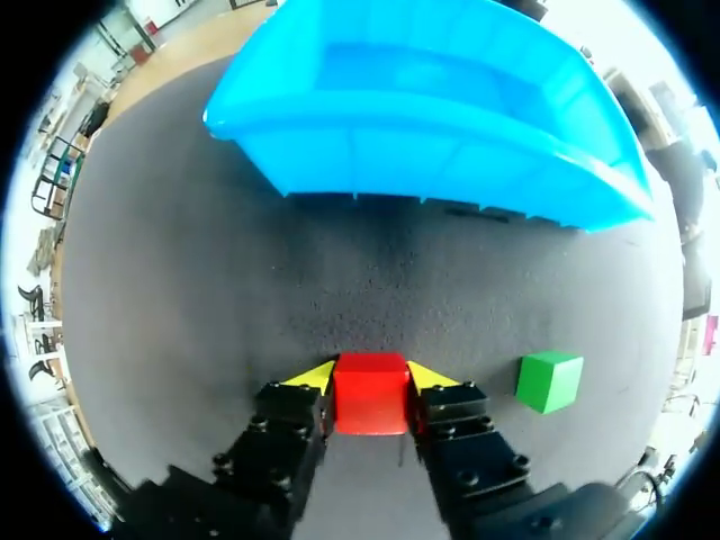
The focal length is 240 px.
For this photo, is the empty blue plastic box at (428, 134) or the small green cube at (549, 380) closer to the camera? the empty blue plastic box
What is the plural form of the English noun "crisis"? Crises
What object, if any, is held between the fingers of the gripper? A red cube
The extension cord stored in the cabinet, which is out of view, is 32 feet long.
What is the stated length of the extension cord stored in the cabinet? 32 feet
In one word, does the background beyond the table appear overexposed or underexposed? Overexposed
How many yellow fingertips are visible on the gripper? There are two yellow fingertips visible.
